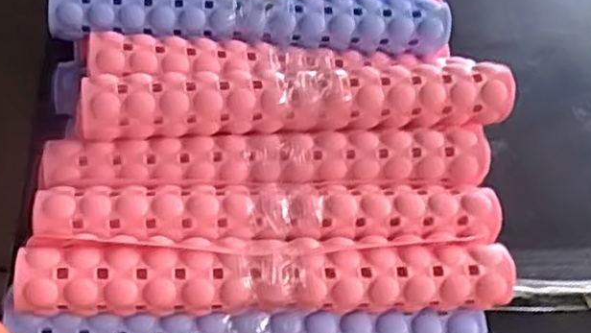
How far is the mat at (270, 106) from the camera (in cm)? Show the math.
Edge pixels: (77, 109), (514, 93)
Actual span ~ 37.6 cm
Span in pixels = sqrt((514 - 77)**2 + (109 - 93)**2) = 437 px
Focal length ~ 680 px
Distance from the camera = focal length * actual span / span in pixels = 680 * 37.6 / 437 = 58.5 cm
